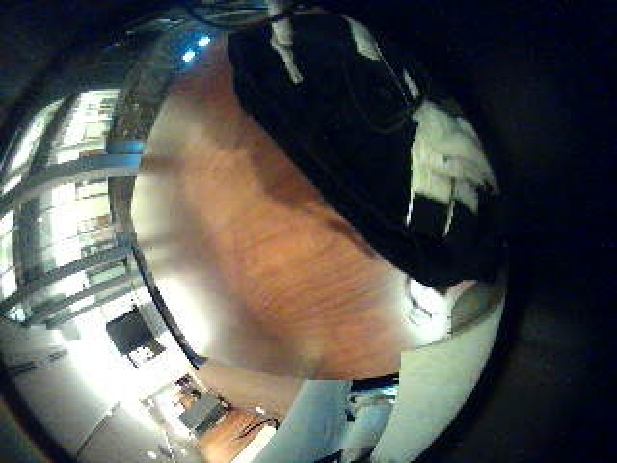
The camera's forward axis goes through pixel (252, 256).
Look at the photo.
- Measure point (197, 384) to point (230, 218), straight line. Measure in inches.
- Best guess: 288.2 in.
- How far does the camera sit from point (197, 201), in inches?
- Looks like 7.7 in.
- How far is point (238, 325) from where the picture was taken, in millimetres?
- Roughly 226 mm from the viewpoint.
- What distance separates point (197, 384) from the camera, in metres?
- Point (197, 384) sits about 4.535 m away.
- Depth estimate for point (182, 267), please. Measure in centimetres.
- Estimated at 28.3 cm.
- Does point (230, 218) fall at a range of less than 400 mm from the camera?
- Yes
